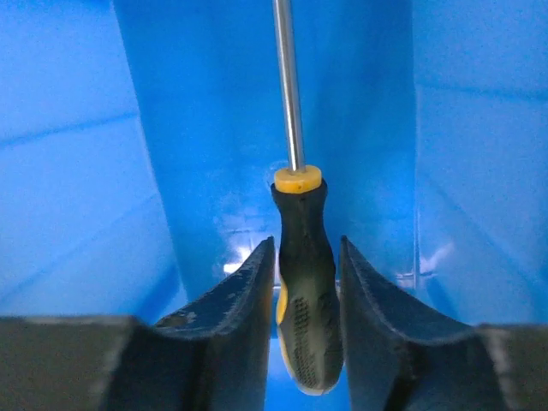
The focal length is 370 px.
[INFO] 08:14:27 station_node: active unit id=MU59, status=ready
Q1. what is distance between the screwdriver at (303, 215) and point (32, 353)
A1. It comes to 10.4 centimetres.

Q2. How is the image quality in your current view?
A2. Slightly soft, with blurry gripper fingers.

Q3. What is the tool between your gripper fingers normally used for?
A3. It is a screwdriver, used for tightening and loosening screws.

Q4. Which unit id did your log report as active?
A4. The active unit id is MU59.

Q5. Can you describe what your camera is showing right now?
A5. A screwdriver with a black and yellow handle lies in a blue plastic bin, with my two dark gripper fingers on either side of its handle.

